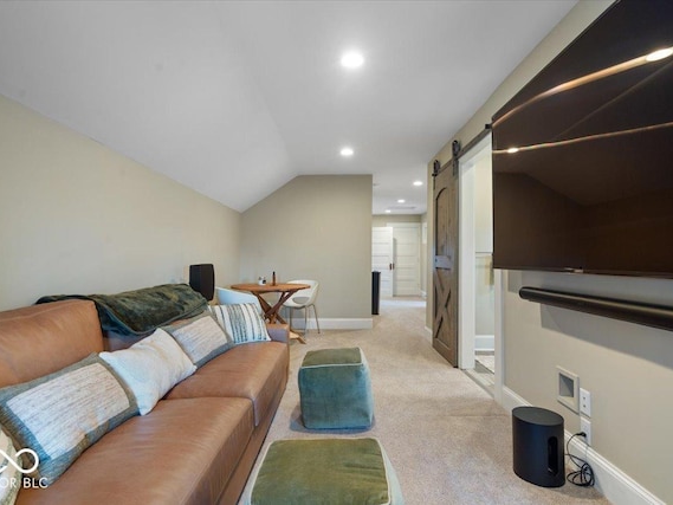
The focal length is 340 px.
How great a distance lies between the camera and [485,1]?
1.80 meters

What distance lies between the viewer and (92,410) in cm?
126

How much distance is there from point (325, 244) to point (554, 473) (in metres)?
4.25

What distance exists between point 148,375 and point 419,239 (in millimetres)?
9152

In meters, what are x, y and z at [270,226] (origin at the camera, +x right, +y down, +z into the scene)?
(-1.09, -0.43, 5.60)

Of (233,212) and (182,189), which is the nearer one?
(182,189)

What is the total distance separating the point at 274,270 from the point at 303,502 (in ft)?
15.2

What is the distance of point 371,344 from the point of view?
4.54 metres

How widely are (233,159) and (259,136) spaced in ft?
1.28

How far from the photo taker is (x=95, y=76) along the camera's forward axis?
1787 millimetres

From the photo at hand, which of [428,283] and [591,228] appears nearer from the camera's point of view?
[591,228]

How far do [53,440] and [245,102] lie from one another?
252 cm

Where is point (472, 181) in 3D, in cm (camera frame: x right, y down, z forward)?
(143, -75, 362)

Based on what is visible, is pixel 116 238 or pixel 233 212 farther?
pixel 233 212

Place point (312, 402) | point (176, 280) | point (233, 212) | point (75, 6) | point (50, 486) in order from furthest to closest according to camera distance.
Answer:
point (233, 212) → point (176, 280) → point (312, 402) → point (75, 6) → point (50, 486)

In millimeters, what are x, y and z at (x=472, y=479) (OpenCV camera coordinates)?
(700, 1169, 1770)

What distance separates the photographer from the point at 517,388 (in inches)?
96.0

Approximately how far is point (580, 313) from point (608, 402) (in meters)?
0.43

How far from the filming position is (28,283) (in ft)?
5.69

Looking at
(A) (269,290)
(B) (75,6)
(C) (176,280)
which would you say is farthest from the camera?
(A) (269,290)

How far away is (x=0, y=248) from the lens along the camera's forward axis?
1578 mm

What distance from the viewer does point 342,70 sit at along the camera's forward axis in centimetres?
247

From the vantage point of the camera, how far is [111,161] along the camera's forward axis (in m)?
2.37
